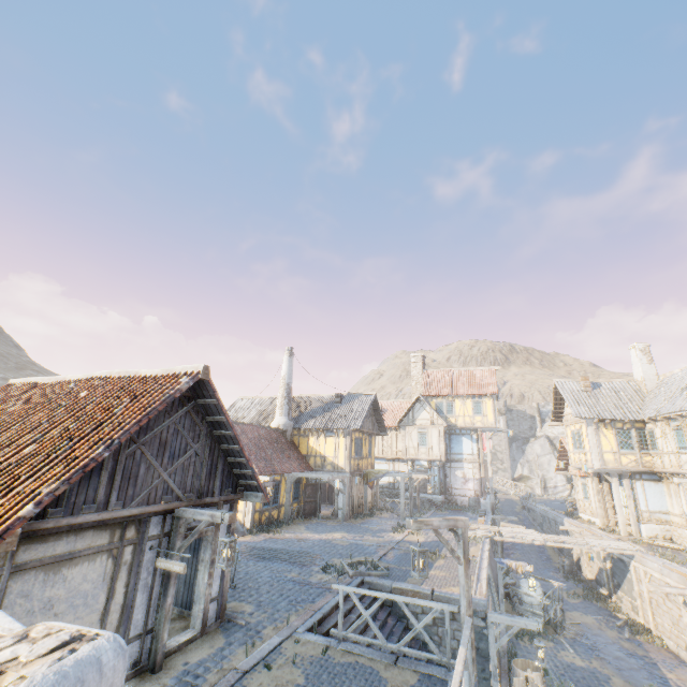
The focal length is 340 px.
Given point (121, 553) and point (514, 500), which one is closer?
point (121, 553)

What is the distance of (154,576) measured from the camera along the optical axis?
718cm

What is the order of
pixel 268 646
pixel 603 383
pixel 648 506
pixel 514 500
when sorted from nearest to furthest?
1. pixel 268 646
2. pixel 648 506
3. pixel 603 383
4. pixel 514 500

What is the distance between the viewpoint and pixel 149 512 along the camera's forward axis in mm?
6914

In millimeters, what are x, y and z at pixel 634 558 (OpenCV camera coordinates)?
(14715, 10867, 17344)

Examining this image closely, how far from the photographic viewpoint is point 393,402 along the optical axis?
38.0 m

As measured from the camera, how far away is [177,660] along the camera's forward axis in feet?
23.7

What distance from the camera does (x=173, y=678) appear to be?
21.8 feet

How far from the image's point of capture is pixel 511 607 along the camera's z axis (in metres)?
18.5

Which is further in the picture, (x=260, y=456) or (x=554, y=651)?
(x=260, y=456)

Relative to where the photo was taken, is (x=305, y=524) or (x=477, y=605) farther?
(x=305, y=524)

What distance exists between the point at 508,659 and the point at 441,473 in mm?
18487

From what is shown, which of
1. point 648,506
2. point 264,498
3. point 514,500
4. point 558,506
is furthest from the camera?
point 514,500

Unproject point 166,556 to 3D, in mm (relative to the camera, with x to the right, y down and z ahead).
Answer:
(-3845, 4640, 7480)

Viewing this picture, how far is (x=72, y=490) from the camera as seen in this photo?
5.70 m

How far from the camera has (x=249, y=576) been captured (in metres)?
12.1

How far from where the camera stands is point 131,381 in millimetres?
8117

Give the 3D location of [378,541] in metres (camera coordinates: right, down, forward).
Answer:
(1.80, 10.21, 17.70)

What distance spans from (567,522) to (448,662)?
24.5 m

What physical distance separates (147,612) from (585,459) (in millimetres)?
25370

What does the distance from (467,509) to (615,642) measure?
13497 millimetres

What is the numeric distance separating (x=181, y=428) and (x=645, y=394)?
2820 cm

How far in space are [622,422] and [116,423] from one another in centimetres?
2701
